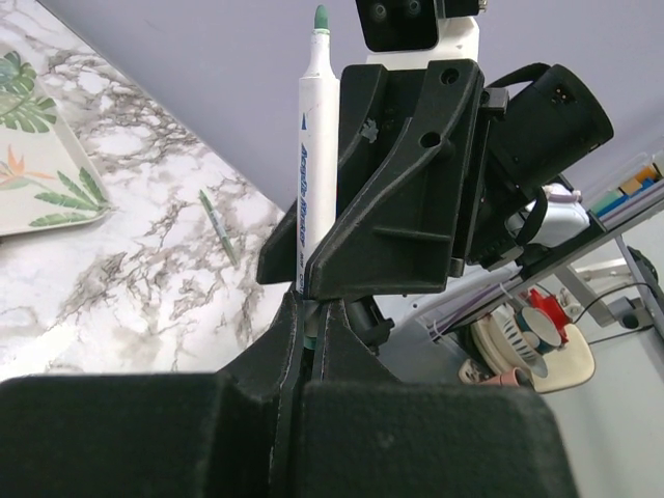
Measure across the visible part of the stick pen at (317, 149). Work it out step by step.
True span ~ 1.2 cm
Endpoints: (299, 149), (337, 149)
Span in the image = 337 - 299 = 38 px
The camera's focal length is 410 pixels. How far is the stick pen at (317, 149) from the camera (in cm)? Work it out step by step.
Distance from the camera = focal length * true span / span in the image = 410 * 1.2 / 38 = 12.9 cm
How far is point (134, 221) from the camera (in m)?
0.526
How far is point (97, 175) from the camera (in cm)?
50.3
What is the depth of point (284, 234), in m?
0.140
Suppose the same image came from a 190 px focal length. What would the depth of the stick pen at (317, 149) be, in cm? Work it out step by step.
Distance from the camera = focal length * true span / span in the image = 190 * 1.2 / 38 = 6.0 cm
